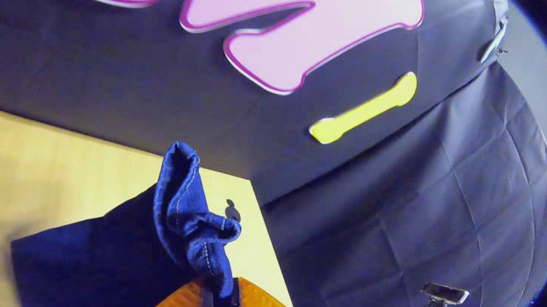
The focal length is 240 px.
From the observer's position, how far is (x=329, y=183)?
1007mm

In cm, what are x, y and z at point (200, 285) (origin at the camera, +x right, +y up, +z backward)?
(-3.3, -7.5, -9.7)

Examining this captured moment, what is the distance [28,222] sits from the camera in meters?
0.181

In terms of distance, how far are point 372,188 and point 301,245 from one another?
0.437 m

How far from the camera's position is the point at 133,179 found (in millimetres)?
388

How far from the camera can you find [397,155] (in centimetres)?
92.2

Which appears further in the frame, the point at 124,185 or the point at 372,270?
the point at 372,270

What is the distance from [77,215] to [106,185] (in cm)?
8.6

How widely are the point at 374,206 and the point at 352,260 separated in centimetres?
28.6

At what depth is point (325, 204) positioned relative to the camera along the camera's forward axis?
40.22 inches

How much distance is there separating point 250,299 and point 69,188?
35.4 cm

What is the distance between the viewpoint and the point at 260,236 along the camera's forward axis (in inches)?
24.86

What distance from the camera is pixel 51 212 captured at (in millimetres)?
222

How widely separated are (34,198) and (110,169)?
161 millimetres

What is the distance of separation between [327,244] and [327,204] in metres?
0.210

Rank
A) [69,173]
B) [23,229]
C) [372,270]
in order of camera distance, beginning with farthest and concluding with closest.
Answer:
[372,270] → [69,173] → [23,229]

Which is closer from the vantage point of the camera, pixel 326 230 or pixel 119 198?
pixel 119 198

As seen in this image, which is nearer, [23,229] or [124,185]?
[23,229]

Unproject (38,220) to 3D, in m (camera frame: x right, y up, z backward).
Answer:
(-0.320, -0.102, -0.197)

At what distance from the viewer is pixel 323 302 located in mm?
902

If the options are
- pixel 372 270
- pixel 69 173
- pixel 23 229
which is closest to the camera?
pixel 23 229

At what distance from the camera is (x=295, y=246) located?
41.74 inches

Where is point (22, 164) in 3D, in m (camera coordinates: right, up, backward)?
(-0.369, -0.009, -0.206)
